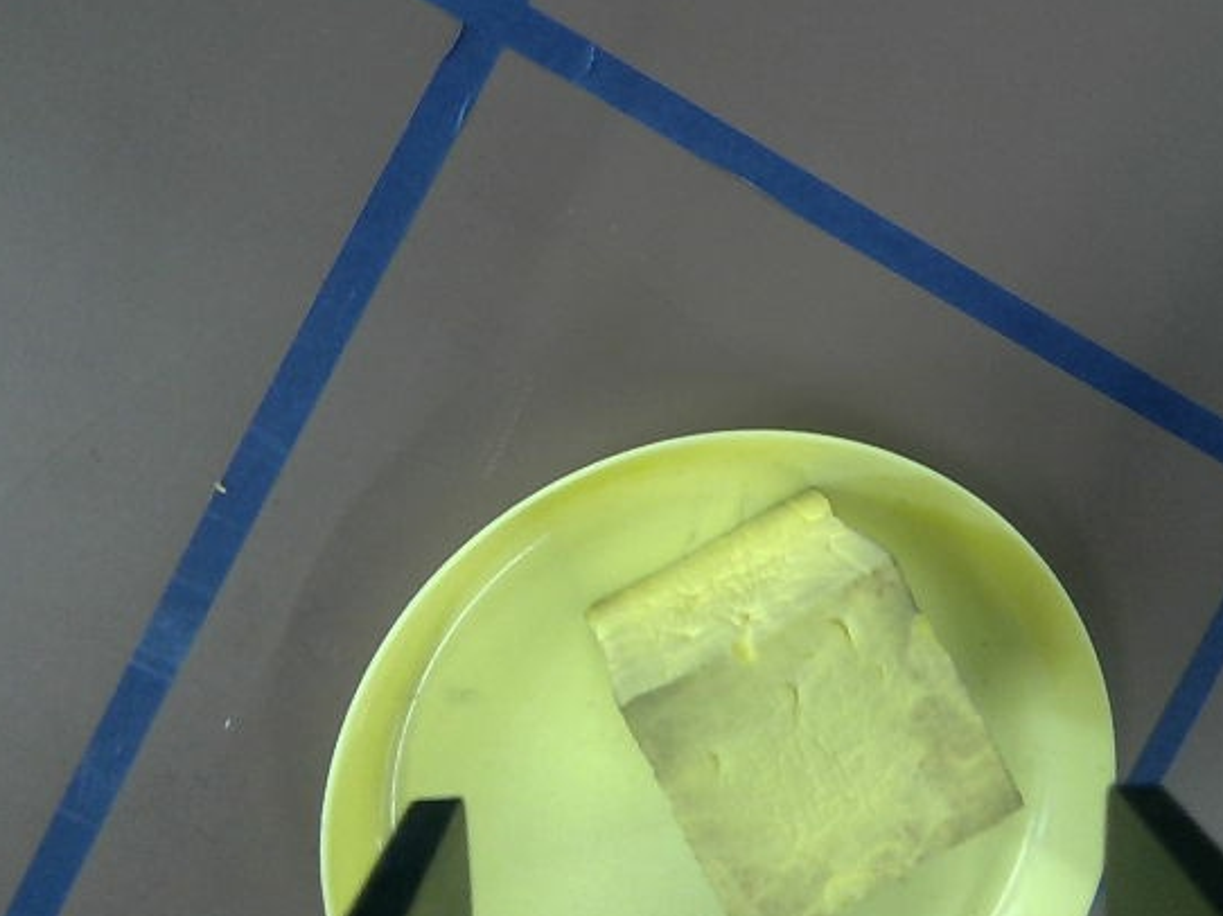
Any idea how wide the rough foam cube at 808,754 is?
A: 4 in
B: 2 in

B

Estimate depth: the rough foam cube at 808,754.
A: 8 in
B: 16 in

A

